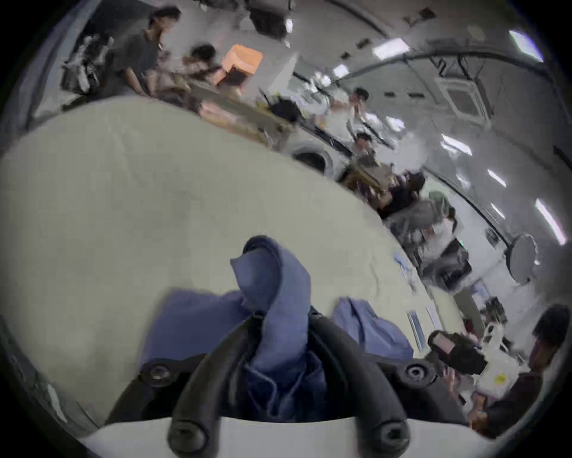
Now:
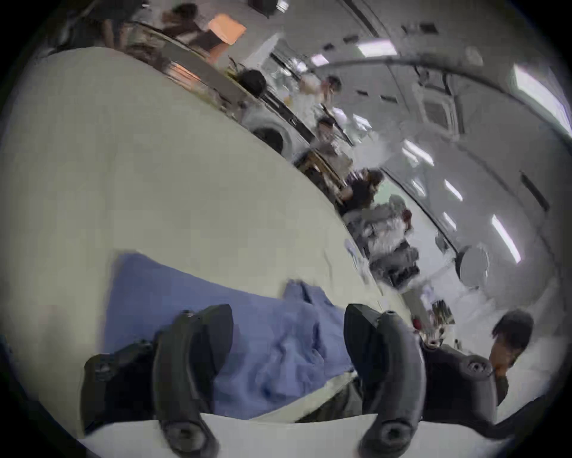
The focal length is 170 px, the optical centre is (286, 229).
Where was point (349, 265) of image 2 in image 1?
[396, 275]
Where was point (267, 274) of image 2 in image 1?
[316, 294]
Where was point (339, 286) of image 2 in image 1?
[386, 298]
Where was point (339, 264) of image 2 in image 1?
[387, 277]
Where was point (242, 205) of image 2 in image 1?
[291, 232]
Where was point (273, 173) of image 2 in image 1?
[317, 194]
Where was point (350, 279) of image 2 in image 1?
[399, 291]
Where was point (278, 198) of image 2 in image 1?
[323, 219]
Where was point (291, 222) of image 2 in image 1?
[338, 241]
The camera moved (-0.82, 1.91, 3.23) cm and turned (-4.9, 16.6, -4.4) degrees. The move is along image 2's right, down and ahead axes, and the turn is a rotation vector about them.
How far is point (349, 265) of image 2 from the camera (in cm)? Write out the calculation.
Match in image 1: (396, 275)
Lens distortion: too large to triangulate
Depth by eye ≈ 72.2 cm
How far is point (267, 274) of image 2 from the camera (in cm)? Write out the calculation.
Match in image 1: (316, 294)
Lens distortion: small
Without the rotation = (316, 294) rotated by (4.9, -16.6, 4.4) degrees = (262, 278)
Disparity in x = 262 - 267 = -5 px, too small to triangulate
Depth by eye ≈ 28.1 cm
